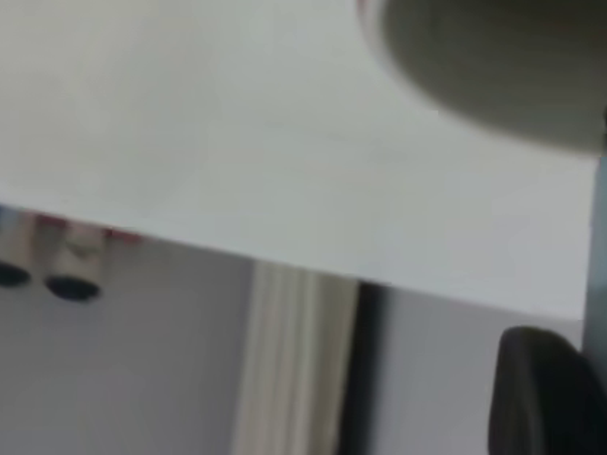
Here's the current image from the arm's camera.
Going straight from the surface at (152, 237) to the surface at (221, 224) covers 98.4 cm.
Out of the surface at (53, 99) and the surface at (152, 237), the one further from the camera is the surface at (152, 237).
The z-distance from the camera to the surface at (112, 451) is 146.7 cm.
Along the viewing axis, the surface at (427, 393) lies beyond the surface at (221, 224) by 43.7 cm.
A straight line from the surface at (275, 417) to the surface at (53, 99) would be 88.7 cm long.
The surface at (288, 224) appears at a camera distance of 56.4 cm.
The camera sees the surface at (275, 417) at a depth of 124.3 cm.
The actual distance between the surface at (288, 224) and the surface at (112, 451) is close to 102.0 cm.
